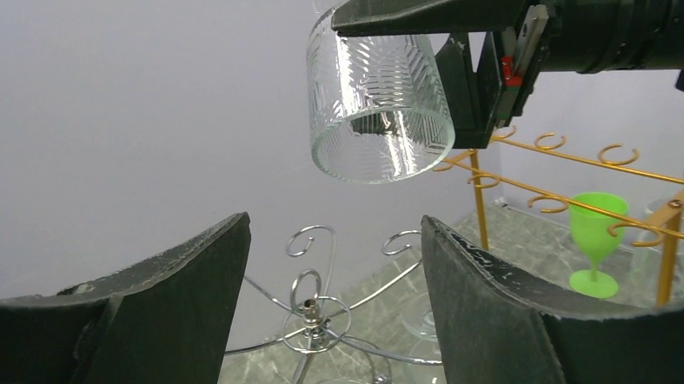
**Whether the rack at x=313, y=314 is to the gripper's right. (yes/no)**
no

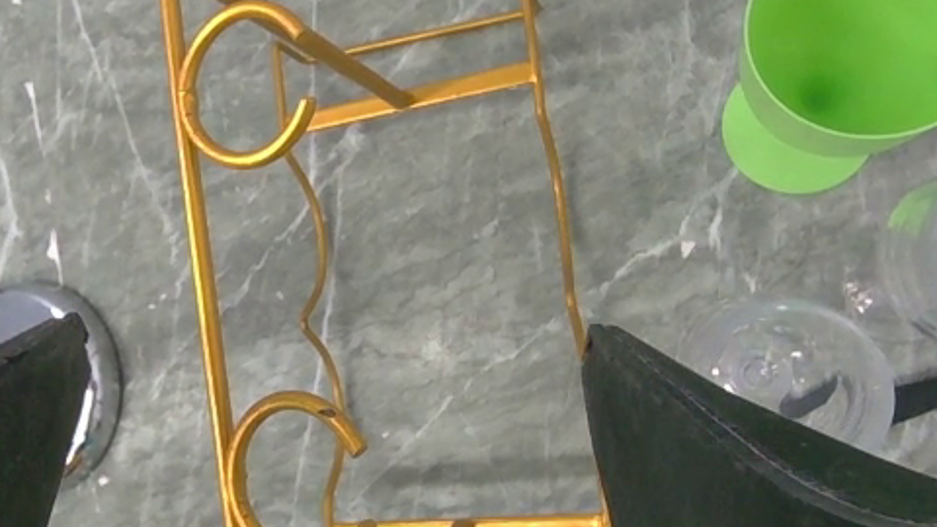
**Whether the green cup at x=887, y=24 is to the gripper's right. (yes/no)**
yes

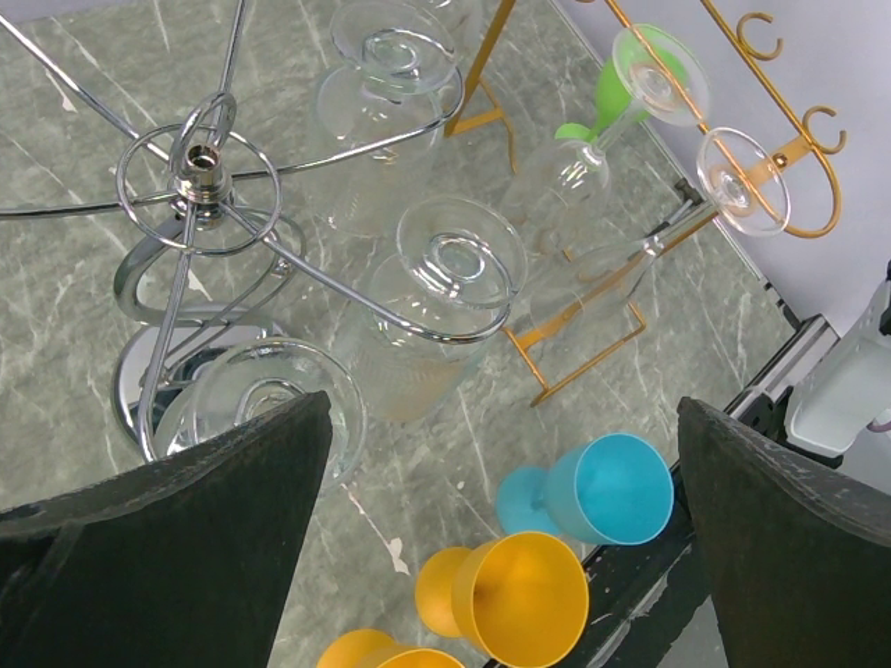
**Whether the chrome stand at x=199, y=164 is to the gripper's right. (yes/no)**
no

